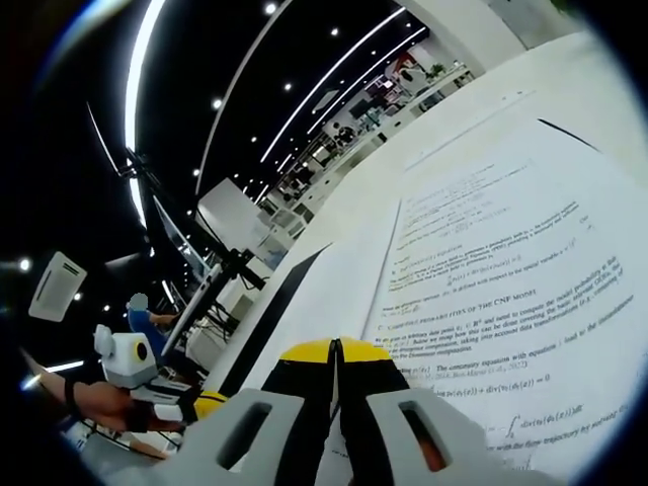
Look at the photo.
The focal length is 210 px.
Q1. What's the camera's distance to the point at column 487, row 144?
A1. 17.6 centimeters.

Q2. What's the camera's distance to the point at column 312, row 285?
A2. 27.7 centimeters.

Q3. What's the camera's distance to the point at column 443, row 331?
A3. 8.6 centimeters.

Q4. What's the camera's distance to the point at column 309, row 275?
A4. 31.7 centimeters.

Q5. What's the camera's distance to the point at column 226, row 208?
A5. 431.1 centimeters.

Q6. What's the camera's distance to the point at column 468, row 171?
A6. 16.4 centimeters.

